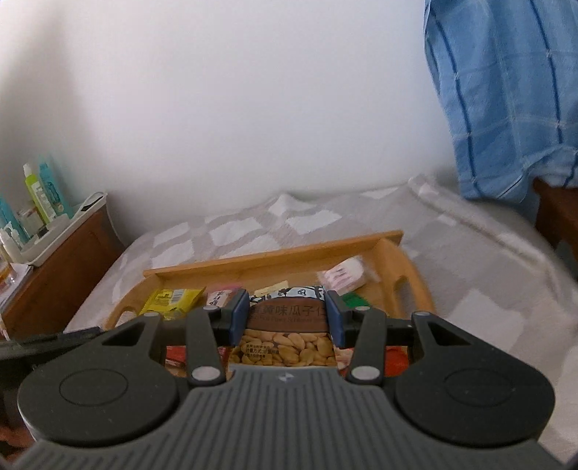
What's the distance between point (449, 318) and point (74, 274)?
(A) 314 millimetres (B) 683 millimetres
B
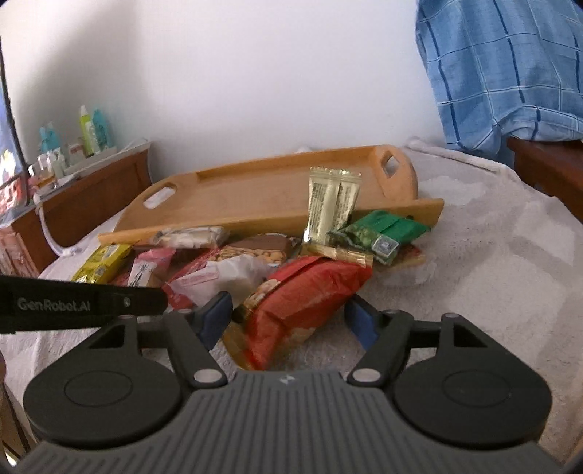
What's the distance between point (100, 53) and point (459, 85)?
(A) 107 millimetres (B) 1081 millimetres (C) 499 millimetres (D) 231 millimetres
B
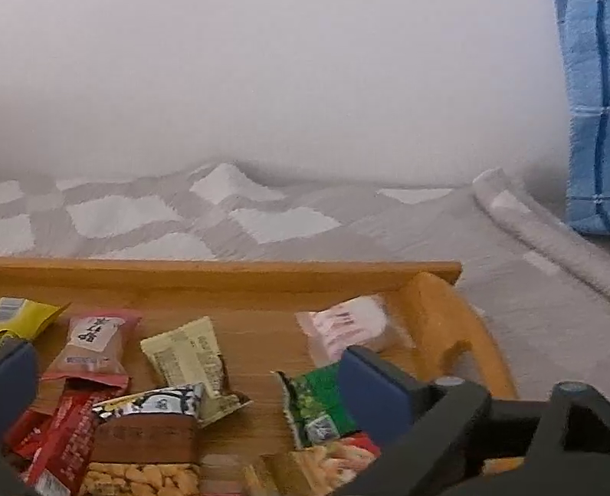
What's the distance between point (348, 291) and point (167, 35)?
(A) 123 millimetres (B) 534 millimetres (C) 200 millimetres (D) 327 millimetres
D
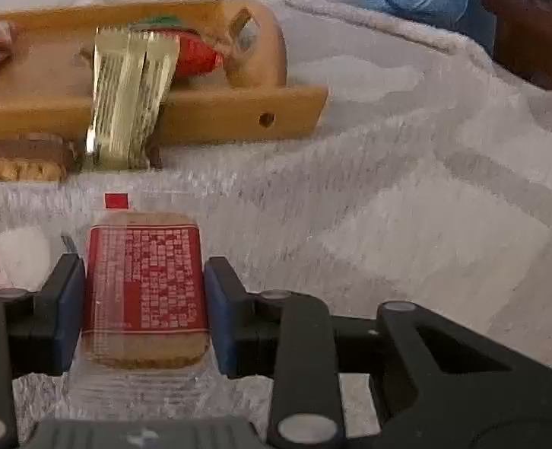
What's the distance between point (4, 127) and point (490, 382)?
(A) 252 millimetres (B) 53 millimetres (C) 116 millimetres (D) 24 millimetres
A
